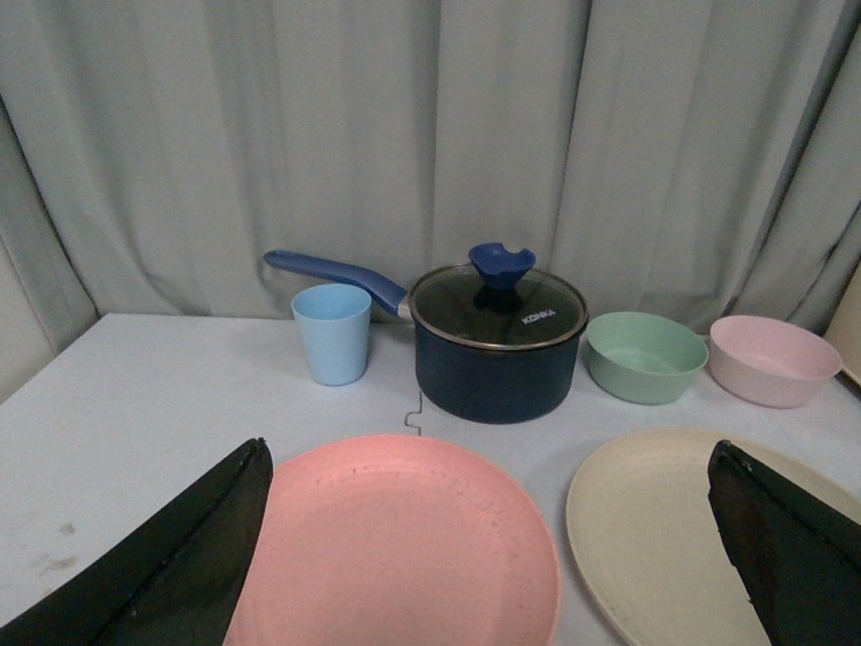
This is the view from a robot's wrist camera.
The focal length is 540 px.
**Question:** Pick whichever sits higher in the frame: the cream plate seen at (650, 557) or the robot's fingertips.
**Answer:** The robot's fingertips

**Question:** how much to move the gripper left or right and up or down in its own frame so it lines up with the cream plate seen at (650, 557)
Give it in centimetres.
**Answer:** 14.4 to the right, 25.2 down

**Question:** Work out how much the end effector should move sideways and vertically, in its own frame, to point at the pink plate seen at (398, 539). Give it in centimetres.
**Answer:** 3.1 to the left, 25.2 down

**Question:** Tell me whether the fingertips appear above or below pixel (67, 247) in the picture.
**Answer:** Below

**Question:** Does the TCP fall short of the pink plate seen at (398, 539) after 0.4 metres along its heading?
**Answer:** No

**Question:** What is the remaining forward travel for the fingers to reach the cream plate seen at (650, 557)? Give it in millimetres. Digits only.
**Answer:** 164

